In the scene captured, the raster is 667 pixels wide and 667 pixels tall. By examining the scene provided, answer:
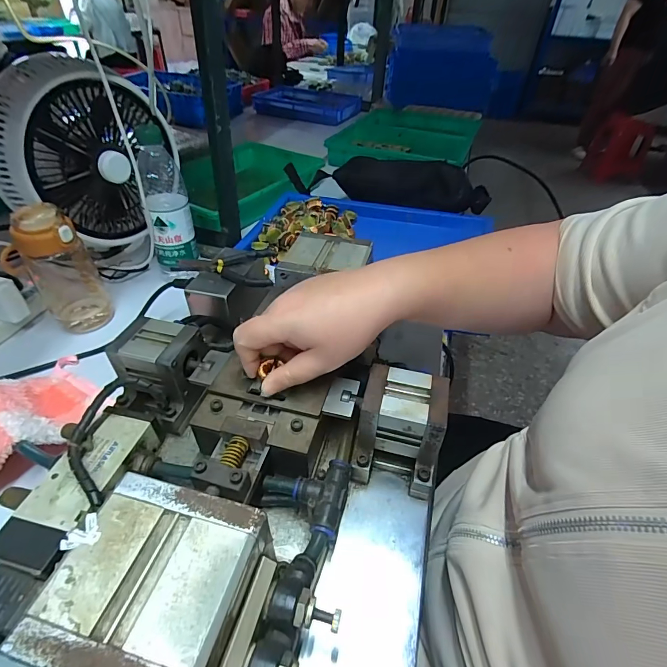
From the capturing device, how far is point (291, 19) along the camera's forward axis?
226.0 cm

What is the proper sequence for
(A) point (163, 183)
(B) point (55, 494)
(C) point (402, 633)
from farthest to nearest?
(A) point (163, 183), (B) point (55, 494), (C) point (402, 633)

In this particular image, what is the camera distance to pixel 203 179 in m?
0.847

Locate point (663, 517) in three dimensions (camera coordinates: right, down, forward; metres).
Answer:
(0.141, 0.078, 0.163)

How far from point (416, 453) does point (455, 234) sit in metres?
0.571

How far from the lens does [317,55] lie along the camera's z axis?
7.924ft

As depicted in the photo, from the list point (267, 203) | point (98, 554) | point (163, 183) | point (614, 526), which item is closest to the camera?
point (614, 526)

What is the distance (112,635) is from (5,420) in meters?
0.275

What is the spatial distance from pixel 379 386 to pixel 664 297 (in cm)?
19.4

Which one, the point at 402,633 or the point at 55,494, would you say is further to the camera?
the point at 55,494

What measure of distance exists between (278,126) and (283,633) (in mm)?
1434

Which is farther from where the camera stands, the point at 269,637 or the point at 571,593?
the point at 269,637

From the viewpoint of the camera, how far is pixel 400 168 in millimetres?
783

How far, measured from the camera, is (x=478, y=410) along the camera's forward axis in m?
1.288

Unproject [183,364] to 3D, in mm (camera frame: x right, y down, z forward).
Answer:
(-135, 28, 345)

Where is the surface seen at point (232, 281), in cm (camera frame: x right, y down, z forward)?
(-11.6, -6.0, 44.0)

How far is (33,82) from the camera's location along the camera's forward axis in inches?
17.65

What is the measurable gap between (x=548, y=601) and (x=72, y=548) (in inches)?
9.69

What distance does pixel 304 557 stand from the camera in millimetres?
253

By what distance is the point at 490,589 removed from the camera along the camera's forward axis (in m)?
0.246

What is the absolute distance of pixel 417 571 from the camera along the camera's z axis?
282 millimetres

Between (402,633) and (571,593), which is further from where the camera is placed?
(402,633)

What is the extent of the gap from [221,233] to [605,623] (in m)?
0.677
